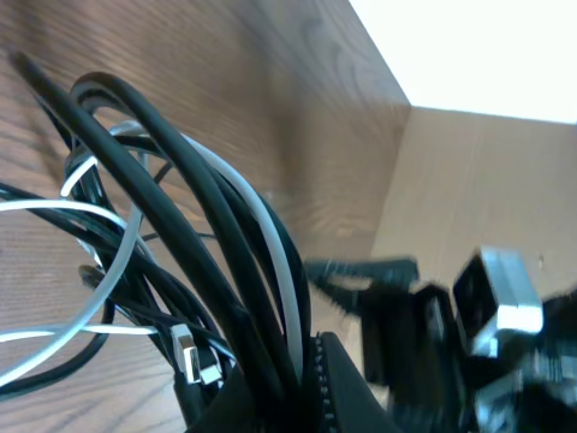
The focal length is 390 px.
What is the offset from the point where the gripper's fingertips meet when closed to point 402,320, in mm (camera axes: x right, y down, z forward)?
(74, 35, 162)

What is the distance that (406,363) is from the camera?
0.783 feet

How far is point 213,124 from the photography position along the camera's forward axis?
0.399 meters

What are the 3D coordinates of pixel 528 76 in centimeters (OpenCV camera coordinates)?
(42.3, -24.7, 67.3)

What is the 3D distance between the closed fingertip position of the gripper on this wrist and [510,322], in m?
0.138

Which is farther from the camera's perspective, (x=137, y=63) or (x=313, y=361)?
(x=137, y=63)

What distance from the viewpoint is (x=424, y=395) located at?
21.4 centimetres

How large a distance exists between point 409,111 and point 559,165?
13.88 inches

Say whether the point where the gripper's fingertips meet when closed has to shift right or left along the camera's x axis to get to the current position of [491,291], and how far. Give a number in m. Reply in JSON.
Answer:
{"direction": "right", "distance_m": 0.100}

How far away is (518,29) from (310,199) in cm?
38.9

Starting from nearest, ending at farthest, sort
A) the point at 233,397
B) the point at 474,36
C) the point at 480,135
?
1. the point at 233,397
2. the point at 474,36
3. the point at 480,135

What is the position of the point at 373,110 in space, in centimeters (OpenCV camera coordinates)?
(16.6, -20.9, 76.1)

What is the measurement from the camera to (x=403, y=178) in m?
0.959

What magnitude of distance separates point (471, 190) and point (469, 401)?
2.502ft

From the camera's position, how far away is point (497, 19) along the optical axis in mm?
537

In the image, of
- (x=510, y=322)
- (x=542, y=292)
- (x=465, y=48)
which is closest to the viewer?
(x=510, y=322)

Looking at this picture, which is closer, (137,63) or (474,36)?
(137,63)

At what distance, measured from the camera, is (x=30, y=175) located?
26.3 centimetres

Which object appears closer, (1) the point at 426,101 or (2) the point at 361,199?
(2) the point at 361,199

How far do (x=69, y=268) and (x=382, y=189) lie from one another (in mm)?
761

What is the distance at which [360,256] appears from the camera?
3.037 ft

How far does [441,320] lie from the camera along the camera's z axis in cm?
24.0

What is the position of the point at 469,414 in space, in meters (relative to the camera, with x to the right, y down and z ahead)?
(0.098, 0.107, 0.207)

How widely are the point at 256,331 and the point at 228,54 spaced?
0.374 m

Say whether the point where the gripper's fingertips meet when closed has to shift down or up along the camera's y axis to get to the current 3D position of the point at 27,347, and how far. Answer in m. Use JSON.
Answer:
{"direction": "down", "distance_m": 0.063}

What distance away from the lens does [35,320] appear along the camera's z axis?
0.293 meters

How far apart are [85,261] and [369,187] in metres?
0.646
